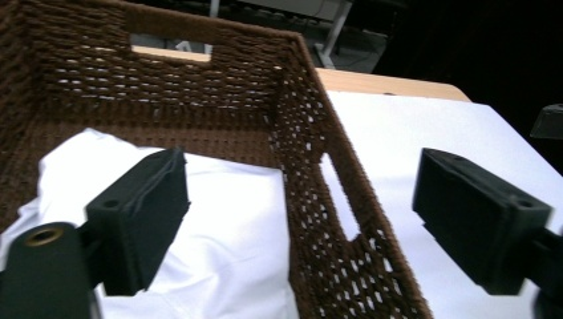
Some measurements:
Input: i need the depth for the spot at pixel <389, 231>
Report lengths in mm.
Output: Around 175 mm.
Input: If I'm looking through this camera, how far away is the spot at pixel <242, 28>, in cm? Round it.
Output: Around 30 cm.
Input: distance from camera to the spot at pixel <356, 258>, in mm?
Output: Around 201 mm.
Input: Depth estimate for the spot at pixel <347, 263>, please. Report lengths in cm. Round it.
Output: Around 21 cm.
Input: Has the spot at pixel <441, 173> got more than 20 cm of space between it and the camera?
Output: No.
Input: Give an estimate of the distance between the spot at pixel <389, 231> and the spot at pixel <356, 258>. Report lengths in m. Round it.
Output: Around 0.04 m.
